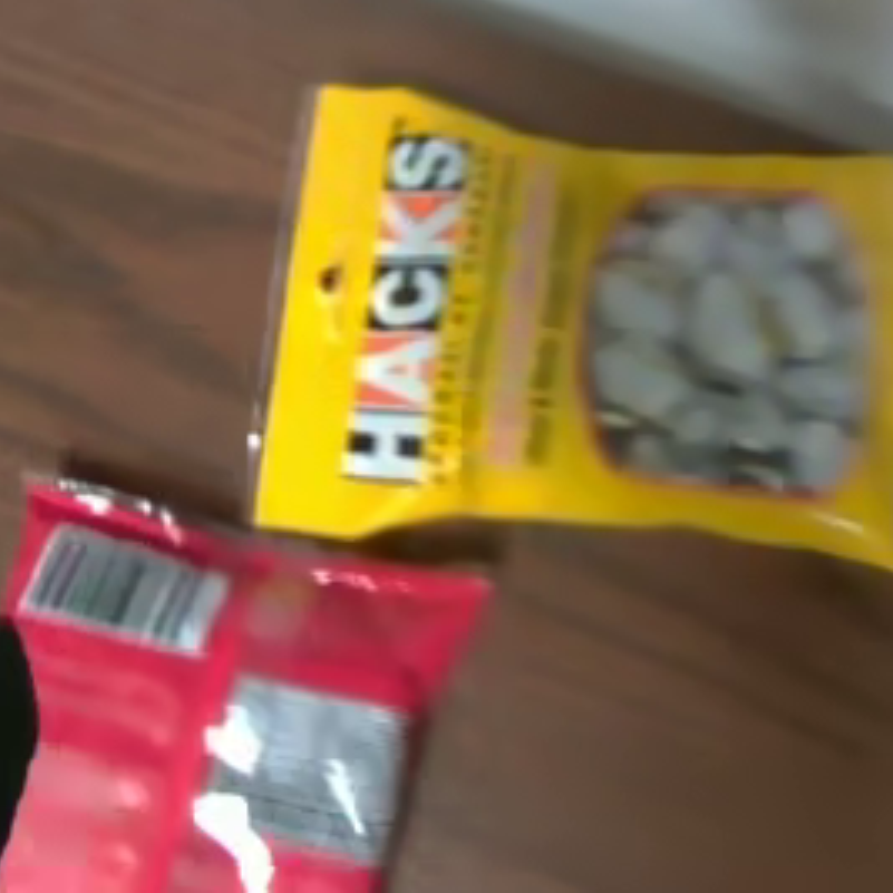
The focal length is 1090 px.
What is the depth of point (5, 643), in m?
0.09
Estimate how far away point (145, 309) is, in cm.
28.7
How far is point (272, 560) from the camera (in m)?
0.26
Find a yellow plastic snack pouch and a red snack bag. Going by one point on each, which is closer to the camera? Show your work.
Yellow plastic snack pouch: pixel (600, 329), depth ≈ 26.9 cm
Red snack bag: pixel (242, 657), depth ≈ 24.2 cm
Depths: 24.2 < 26.9
Closer to the camera: red snack bag
